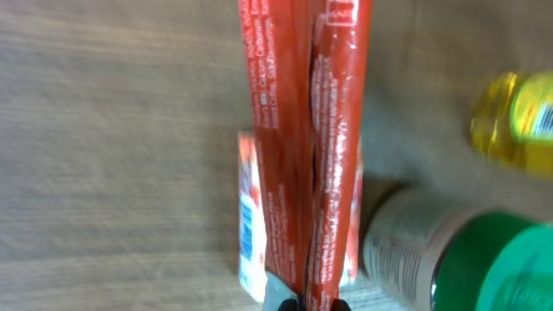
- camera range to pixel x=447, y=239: 17.0 cm
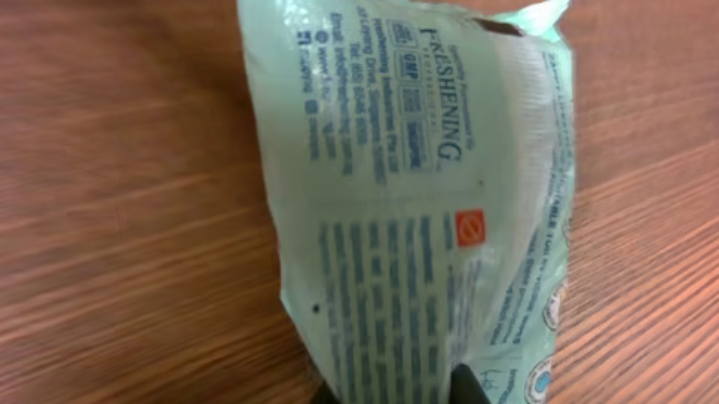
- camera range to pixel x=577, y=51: 14.4 cm
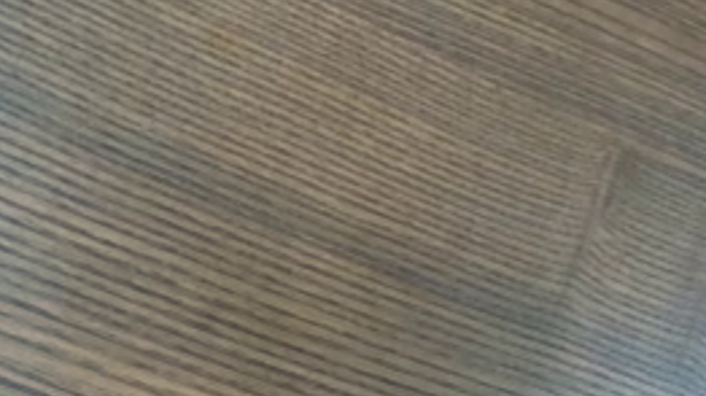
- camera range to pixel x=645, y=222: 21.8 cm
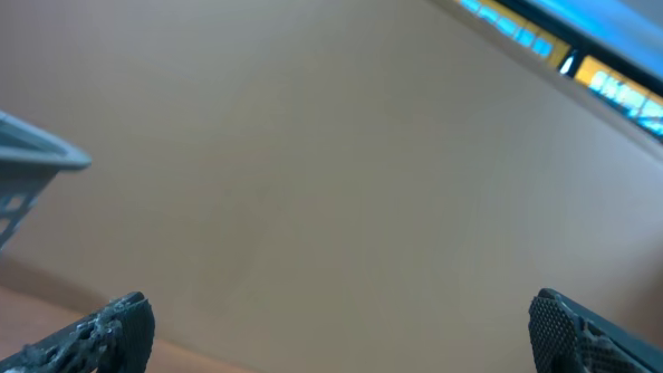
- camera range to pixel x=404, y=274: 68.2 cm
